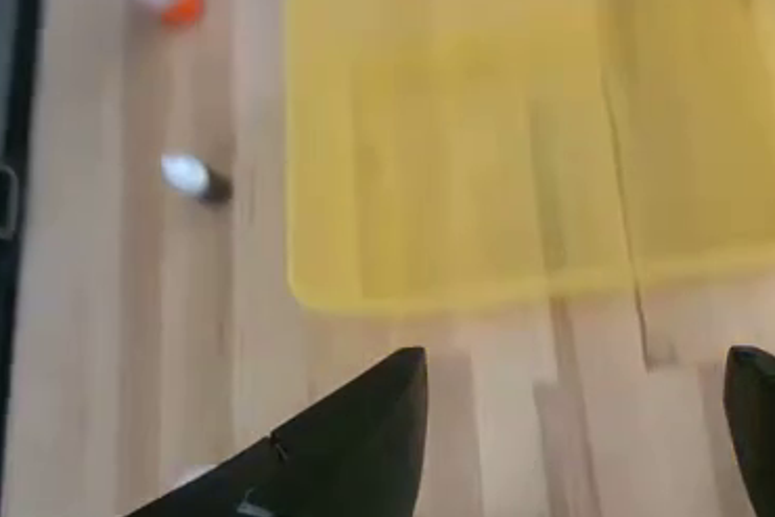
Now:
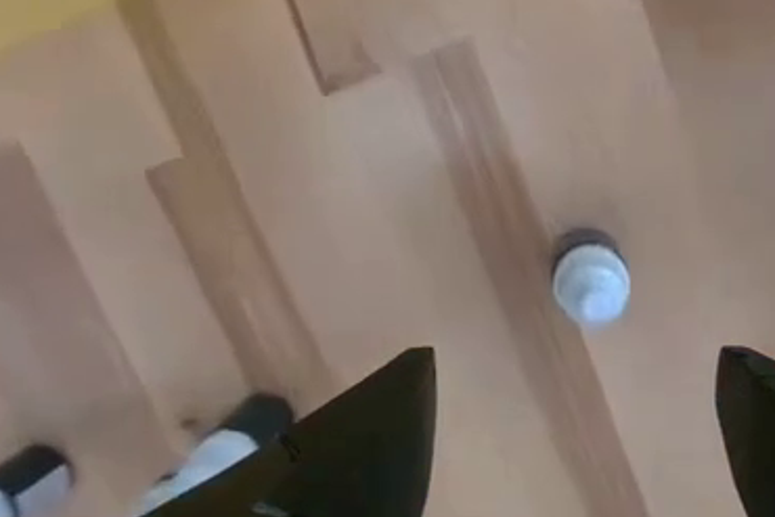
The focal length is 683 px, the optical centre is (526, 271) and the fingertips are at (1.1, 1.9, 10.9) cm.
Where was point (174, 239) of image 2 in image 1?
[536, 425]
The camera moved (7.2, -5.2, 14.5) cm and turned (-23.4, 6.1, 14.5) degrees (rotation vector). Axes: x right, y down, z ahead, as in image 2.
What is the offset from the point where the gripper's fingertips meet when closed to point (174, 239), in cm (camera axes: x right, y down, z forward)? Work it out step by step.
Same point in image 1: (536, 425)
Lens distortion: small
Without the rotation = (536, 425) rotated by (23.4, -6.1, -14.5) degrees = (466, 147)
Disparity in x = 466 − 174 = 292 px
Pixels from centre = 466 − 526 = -60 px
Depth = (focal length × move right − pixels from centre × move ahead) ÷ disparity = (683 × 7.2 − (-60) × 14.5) ÷ 292 = (4917.6 − (-870)) ÷ 292 = 5787.6 ÷ 292 = 19.8 cm
Right of the camera = (x − centre x) × depth ÷ focal length = (174 − 526) × 19.8 ÷ 683 = -10.2 cm
Down from the camera = (y − centre y) × depth ÷ focal length = (239 − 271) × 19.8 ÷ 683 = -0.9 cm
Offset = (right, down, depth) − fingertips = (-10.2, -0.9, 19.8) − (1.1, 1.9, 10.9) = (-11.3, -2.8, 8.9) cm
Between the fingers? no
